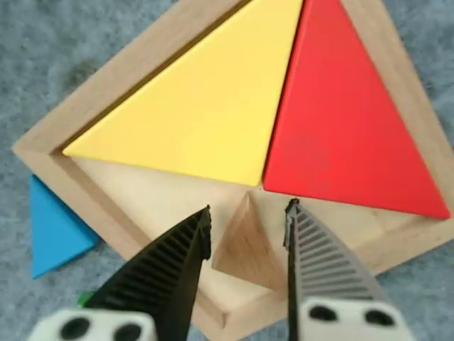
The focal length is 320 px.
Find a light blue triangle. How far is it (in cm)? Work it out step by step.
Pixel: (57, 227)
Endpoints: (31, 226), (86, 225)
Size in the image = sqrt((86 - 31)^2 + (226 - 225)^2) = 55 px
Actual size ≈ 2.0 cm
Distance = focal length * actual size / size in the image = 320 * 2.0 / 55 = 11.6 cm
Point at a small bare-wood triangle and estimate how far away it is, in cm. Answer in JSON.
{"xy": [245, 245], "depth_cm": 11.9}
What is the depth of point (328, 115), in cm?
10.0
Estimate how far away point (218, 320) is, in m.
0.142
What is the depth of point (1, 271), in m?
0.142
